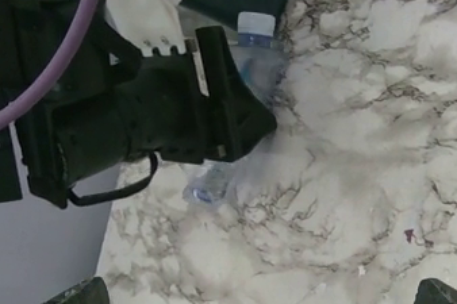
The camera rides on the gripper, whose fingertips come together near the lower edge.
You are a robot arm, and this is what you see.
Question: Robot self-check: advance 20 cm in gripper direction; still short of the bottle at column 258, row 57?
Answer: Yes.

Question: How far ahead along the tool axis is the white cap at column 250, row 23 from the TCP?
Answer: 34.6 cm.

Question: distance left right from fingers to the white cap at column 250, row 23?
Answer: Left 1.8 cm.

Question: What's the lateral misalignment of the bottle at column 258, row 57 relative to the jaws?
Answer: Left 1.1 cm.

